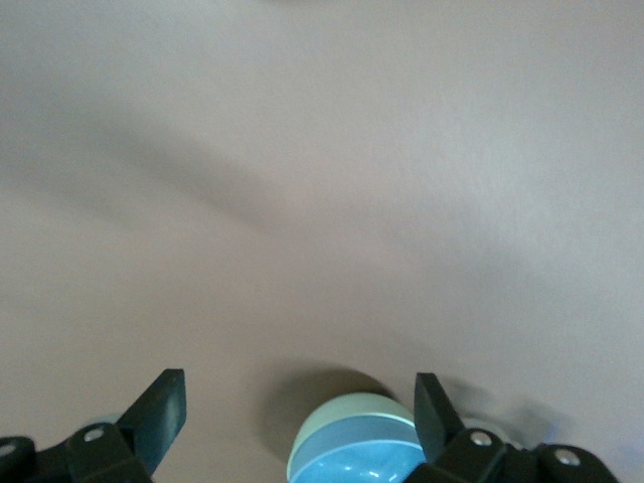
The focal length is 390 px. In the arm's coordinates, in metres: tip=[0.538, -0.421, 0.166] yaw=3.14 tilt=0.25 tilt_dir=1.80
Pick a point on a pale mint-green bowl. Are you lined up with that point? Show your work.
Pale mint-green bowl: pixel (358, 403)
Going straight down, the gripper lands at: (300, 255)
Error right in the picture ≈ 0.045 m
Error up in the picture ≈ -0.129 m
Picture right, in the arm's axes = (cos(yaw), sin(yaw)) = (cos(3.14), sin(3.14)) = (-1.000, 0.002)
Picture up, in the arm's axes = (-sin(yaw), cos(yaw)) = (-0.002, -1.000)
Move = error right × picture right + error up × picture up = 0.045 × (-1.000, 0.002) + (-0.129) × (-0.002, -1.000) = (-0.045, 0.129) m
Goal = tip + move = (0.538, -0.421) + (-0.045, 0.129) = (0.493, -0.292) m
Distance to move = √((-0.045)² + 0.129²) = 0.137 m
Lined up (within 0.02 m)? 0.137 ≥ 0.02, so no
